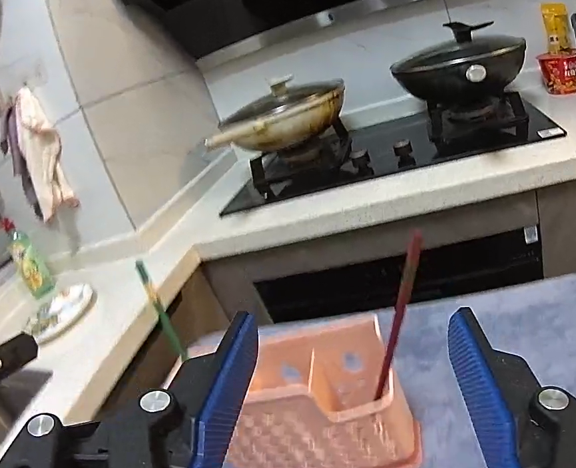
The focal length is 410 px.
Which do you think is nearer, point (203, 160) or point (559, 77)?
point (559, 77)

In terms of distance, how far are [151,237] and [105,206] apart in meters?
0.133

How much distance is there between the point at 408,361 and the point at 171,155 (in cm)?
85.5

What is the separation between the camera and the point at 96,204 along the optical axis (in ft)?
2.929

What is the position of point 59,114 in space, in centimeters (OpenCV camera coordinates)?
(-52.6, -25.7, 80.4)

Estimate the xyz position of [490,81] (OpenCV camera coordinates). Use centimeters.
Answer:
(40.5, -31.3, 72.7)

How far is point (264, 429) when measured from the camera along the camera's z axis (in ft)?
1.001

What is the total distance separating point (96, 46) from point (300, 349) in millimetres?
866

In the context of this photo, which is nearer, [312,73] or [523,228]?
[523,228]

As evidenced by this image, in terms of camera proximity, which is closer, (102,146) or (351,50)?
(102,146)

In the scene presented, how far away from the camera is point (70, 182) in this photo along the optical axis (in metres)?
0.885

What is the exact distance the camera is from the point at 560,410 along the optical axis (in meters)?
0.064

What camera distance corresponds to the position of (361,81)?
3.825 feet

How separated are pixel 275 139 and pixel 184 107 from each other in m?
0.425

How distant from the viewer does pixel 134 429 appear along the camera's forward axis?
72 millimetres

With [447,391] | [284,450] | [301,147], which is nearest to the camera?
[284,450]

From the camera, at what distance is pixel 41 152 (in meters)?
0.823

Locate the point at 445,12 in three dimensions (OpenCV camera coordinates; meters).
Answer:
(0.433, -0.638, 0.996)

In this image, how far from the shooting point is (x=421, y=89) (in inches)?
31.72

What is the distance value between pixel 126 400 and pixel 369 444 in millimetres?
448

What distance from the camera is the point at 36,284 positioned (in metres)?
0.931

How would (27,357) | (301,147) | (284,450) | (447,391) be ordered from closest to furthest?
(27,357) → (284,450) → (447,391) → (301,147)

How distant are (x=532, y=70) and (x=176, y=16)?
106.4 centimetres
